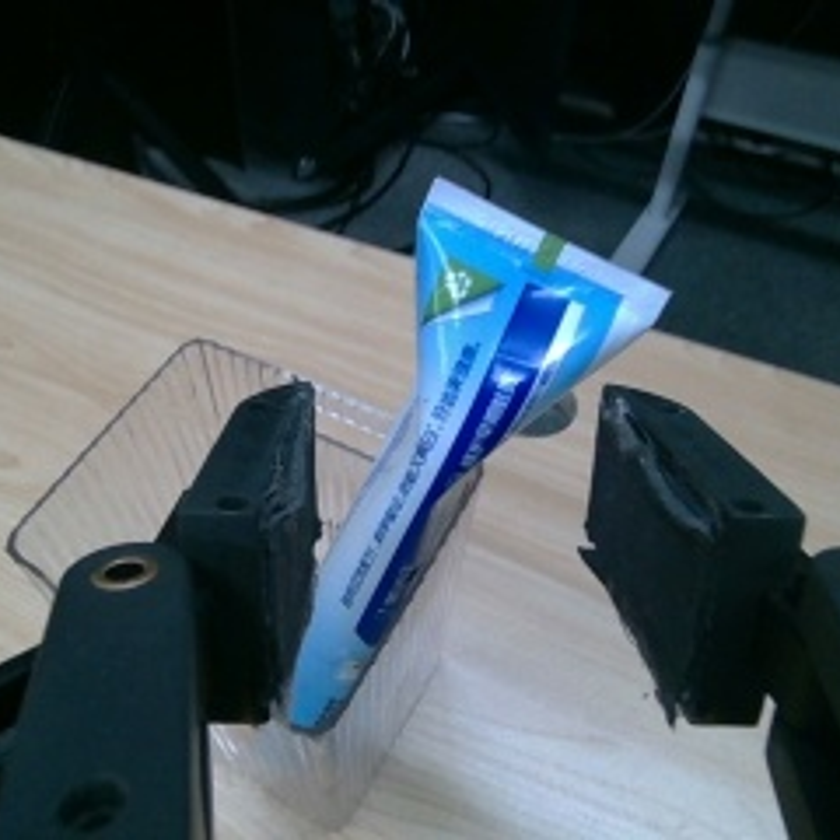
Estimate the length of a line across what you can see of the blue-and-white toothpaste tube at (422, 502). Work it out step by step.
Real size: about 13.1 cm
Opposite edges: (310, 731), (552, 238)
Size in pixels = sqrt((552 - 310)^2 + (731 - 238)^2) = 549 px
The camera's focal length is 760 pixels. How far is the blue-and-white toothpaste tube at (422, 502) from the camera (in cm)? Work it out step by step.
Distance from the camera = focal length * real size / size in pixels = 760 * 13.1 / 549 = 18.1 cm
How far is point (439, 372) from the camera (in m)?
0.176
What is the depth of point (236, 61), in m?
1.565
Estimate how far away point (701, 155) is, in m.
1.804
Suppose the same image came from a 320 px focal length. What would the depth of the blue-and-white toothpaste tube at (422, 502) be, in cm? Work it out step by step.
Distance from the camera = focal length * real size / size in pixels = 320 * 13.1 / 549 = 7.6 cm
